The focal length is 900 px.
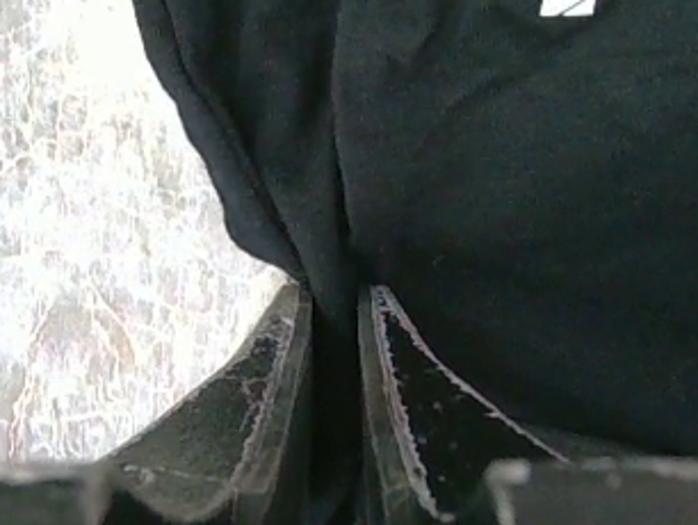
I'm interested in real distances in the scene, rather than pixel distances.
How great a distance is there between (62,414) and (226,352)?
40 millimetres

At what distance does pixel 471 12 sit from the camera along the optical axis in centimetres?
13.3

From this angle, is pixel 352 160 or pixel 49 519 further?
pixel 352 160

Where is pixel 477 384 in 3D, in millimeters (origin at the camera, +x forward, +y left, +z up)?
(148, -21, -20)

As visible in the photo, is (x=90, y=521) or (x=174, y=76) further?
(x=174, y=76)

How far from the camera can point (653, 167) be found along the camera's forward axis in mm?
132

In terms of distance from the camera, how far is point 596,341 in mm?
142

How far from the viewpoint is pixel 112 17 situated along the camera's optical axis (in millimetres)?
157

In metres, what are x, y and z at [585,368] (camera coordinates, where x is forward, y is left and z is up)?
(0.143, -0.037, -0.017)

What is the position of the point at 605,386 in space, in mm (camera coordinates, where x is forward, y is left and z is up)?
(143, -40, -19)

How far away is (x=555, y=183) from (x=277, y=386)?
2.27 inches

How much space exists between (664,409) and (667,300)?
0.058 ft

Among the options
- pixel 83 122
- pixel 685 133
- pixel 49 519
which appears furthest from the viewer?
pixel 83 122

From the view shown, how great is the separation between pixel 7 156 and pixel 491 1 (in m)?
0.098

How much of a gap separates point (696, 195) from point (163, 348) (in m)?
0.101

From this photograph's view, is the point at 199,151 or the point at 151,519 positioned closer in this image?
the point at 151,519

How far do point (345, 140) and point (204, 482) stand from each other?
76mm

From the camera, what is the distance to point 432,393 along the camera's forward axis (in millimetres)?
101

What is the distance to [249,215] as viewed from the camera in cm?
14.7

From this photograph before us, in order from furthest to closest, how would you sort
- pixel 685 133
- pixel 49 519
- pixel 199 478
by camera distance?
pixel 685 133 > pixel 199 478 > pixel 49 519

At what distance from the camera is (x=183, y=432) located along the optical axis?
0.296 ft

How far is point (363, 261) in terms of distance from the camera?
148 mm

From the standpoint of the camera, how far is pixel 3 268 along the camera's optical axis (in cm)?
17.8
